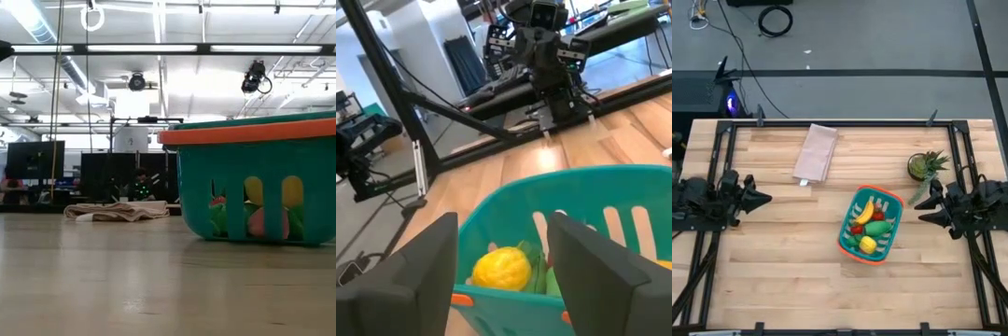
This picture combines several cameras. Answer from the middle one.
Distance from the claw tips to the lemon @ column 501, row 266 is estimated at 0.186 metres.
